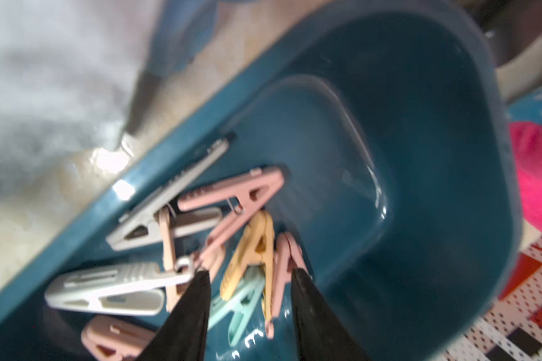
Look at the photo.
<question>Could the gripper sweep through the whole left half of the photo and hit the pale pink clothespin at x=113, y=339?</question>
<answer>Yes</answer>
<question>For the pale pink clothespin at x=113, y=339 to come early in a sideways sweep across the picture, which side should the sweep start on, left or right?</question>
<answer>Left</answer>
